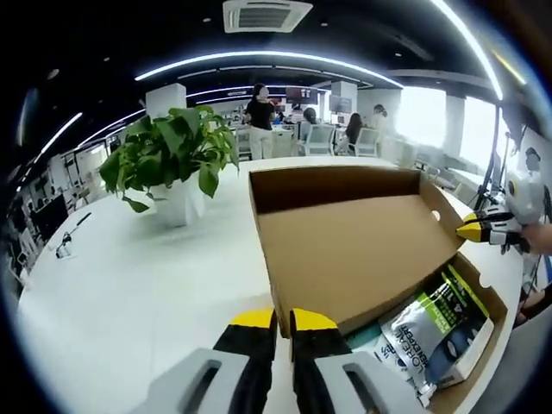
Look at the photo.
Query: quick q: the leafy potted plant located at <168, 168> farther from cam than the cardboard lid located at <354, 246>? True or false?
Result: true
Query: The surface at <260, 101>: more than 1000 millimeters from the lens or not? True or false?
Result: true
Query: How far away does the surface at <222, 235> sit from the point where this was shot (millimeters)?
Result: Depth: 386 millimeters.
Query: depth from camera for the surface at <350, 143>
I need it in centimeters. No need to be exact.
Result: Its depth is about 271 centimeters.
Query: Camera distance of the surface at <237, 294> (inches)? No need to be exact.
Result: I'd say 10 inches.
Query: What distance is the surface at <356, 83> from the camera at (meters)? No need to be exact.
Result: Estimated at 4.15 meters.
